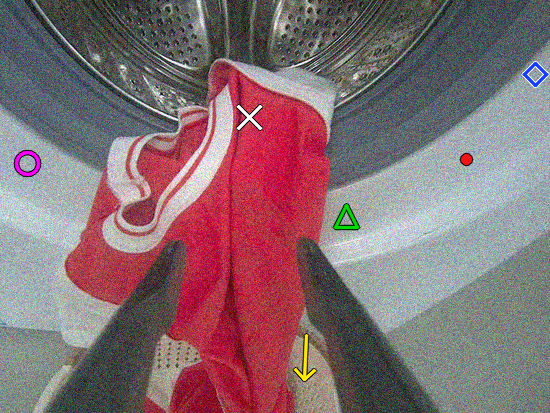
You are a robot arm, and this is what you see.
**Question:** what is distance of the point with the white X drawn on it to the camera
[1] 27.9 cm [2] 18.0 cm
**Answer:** 2

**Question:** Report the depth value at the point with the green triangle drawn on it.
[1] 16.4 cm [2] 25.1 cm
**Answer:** 2

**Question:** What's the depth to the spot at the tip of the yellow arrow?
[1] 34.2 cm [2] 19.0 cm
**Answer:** 1

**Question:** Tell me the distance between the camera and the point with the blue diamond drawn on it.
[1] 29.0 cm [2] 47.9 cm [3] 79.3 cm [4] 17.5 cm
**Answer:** 4

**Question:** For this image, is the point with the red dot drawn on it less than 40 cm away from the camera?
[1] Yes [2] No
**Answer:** 1

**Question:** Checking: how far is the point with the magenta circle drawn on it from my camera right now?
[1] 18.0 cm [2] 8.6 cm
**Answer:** 1

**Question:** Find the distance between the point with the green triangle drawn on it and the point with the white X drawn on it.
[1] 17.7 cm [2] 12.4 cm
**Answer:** 2

